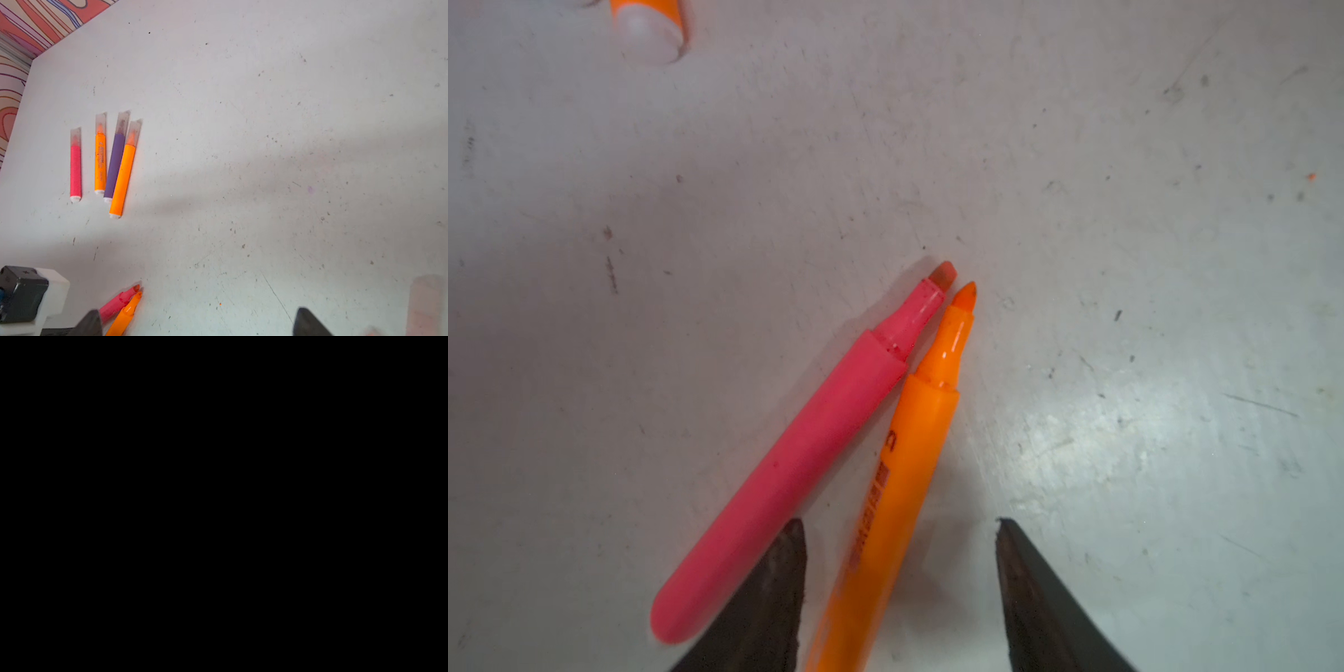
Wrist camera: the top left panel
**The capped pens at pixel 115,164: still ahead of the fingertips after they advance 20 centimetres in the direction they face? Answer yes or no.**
yes

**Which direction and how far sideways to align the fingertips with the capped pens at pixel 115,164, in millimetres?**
left by 108 millimetres

